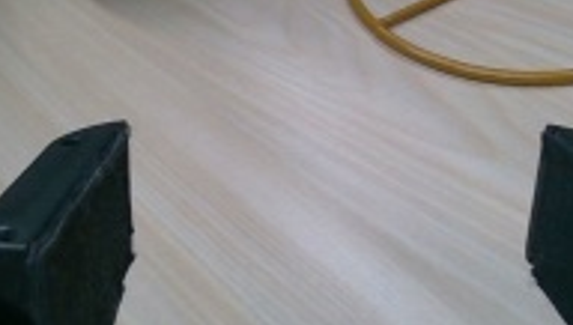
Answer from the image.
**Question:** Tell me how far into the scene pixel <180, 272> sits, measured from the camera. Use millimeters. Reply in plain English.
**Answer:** The estimated depth of pixel <180, 272> from the camera is 221 millimeters.

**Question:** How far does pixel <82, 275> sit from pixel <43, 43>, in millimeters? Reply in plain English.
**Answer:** distance from pixel <43, 43> to pixel <82, 275> is roughly 260 millimeters

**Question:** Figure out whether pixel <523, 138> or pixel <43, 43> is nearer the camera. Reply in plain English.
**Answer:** Weighing pixel <43, 43> against pixel <523, 138> for camera distance, the nearer is pixel <523, 138>.

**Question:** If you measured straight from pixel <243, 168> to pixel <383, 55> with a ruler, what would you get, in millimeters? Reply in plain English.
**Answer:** distance from pixel <243, 168> to pixel <383, 55> is roughly 81 millimeters

